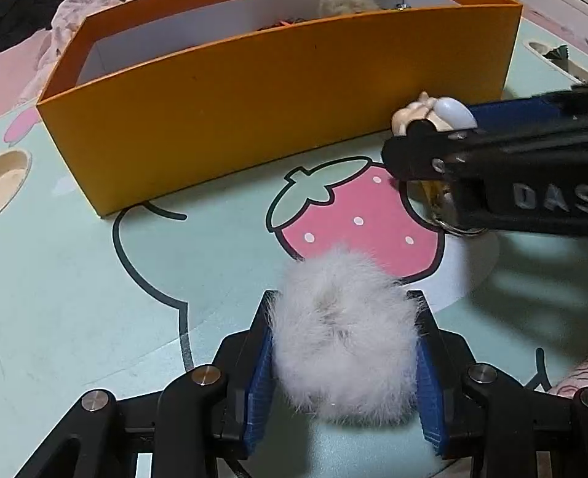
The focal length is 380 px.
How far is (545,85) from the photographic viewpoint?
0.214 metres

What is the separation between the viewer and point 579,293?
0.121m

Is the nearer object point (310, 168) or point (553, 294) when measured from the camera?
point (553, 294)

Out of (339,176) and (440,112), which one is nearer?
(440,112)

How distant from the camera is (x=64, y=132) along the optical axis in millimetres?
129

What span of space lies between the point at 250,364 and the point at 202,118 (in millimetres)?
104

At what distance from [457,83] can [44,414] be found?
25.1 cm

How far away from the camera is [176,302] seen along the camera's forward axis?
0.140m

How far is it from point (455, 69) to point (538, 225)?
128mm

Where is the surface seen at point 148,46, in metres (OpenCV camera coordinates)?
(-0.102, -0.126, 0.218)

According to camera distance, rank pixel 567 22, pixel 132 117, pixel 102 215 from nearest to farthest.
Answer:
pixel 132 117 → pixel 102 215 → pixel 567 22

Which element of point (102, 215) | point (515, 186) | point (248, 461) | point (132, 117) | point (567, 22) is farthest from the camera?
point (567, 22)

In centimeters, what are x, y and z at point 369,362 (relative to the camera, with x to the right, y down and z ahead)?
(2.0, 3.4, 9.8)

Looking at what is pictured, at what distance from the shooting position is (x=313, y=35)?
0.133 meters

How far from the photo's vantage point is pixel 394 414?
103 mm

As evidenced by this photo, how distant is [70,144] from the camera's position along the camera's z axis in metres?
0.134

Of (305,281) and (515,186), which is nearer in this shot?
(515,186)

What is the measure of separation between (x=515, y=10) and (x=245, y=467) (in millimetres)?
237

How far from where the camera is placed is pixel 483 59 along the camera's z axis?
169 millimetres

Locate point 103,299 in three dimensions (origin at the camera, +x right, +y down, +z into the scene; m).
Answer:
(-0.081, 0.026, 0.144)

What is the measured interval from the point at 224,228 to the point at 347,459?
0.103 meters

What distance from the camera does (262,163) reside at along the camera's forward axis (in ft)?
0.592

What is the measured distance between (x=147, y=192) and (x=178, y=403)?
0.122 m
